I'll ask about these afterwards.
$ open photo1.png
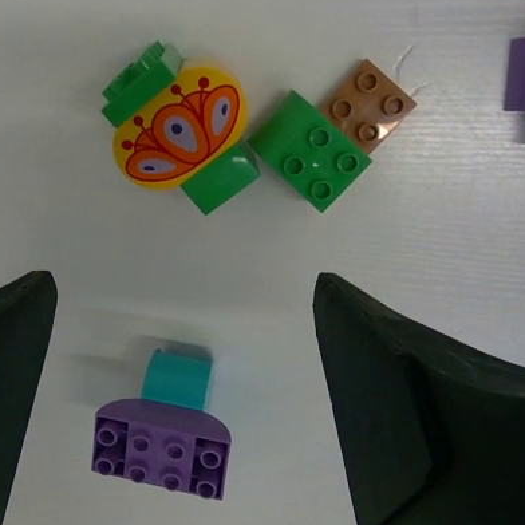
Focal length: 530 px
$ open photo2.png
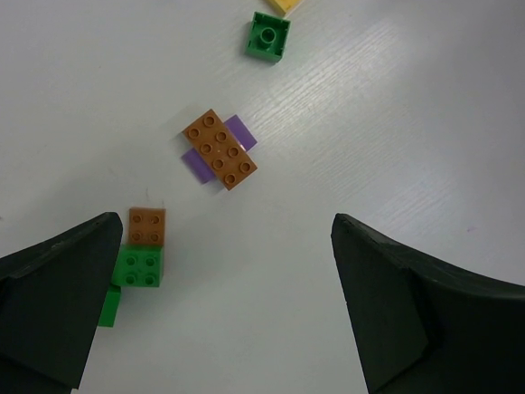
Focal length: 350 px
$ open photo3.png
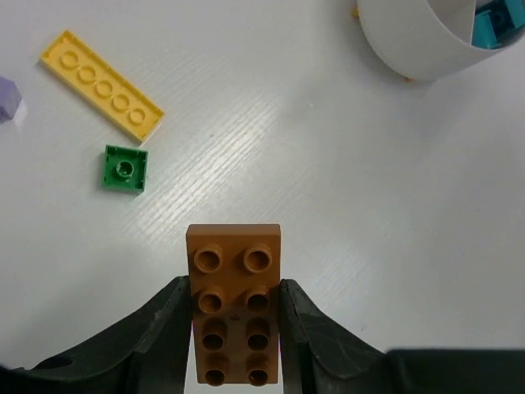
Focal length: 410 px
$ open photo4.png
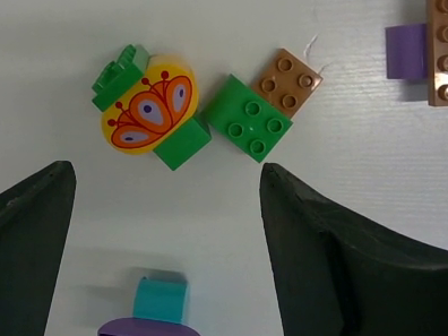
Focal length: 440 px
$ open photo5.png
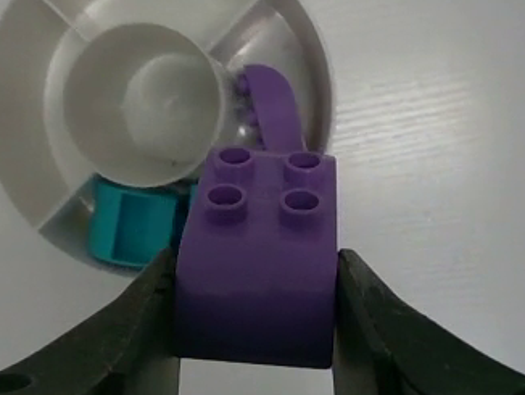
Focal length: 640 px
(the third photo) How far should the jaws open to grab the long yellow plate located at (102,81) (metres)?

Somewhere near 0.03 meters.

